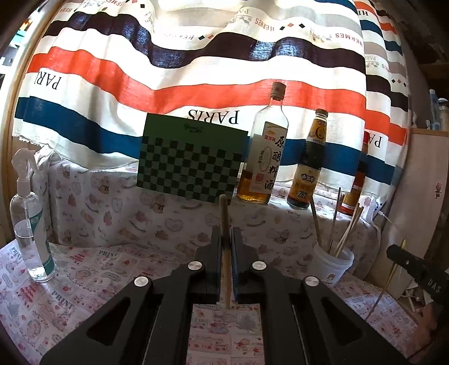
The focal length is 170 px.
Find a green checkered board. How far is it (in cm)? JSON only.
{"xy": [190, 162], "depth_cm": 27.6}
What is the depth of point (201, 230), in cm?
32.5
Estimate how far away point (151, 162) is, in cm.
27.2
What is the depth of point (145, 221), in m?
0.314
